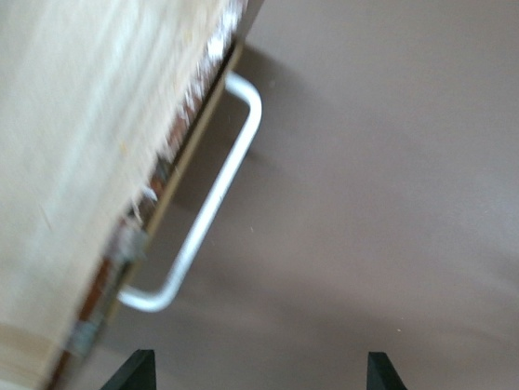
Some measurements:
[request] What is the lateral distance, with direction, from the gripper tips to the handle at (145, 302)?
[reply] Approximately 87 mm to the left.
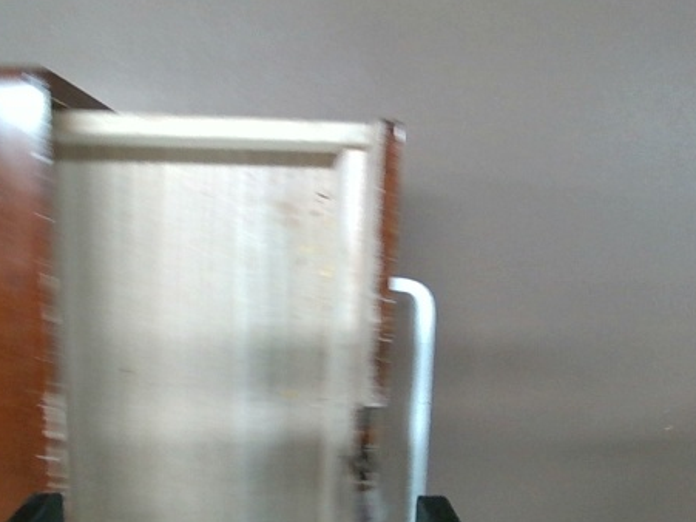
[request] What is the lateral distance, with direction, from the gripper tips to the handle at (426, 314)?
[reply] Approximately 98 mm to the right.
